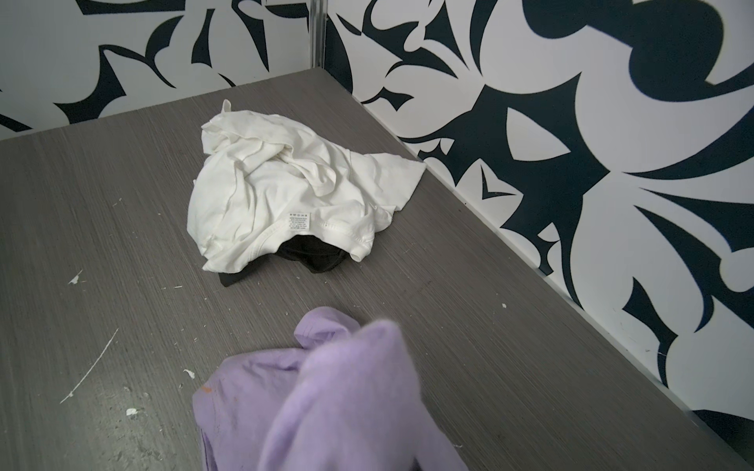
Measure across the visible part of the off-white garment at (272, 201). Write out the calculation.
Real size ≈ 25.9 cm
Endpoints: (196, 179), (375, 232)
Apparent size = √((375 - 196)² + (232 - 179)²) = 187 px
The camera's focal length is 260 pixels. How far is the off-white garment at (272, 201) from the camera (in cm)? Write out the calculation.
Distance from the camera = focal length × real size / apparent size = 260 × 25.9 / 187 = 36.0 cm
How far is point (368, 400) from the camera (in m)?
0.079
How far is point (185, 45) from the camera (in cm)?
57.8
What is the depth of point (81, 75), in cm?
51.0
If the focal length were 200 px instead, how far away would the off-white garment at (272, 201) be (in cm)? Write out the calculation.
Distance from the camera = focal length × real size / apparent size = 200 × 25.9 / 187 = 27.7 cm
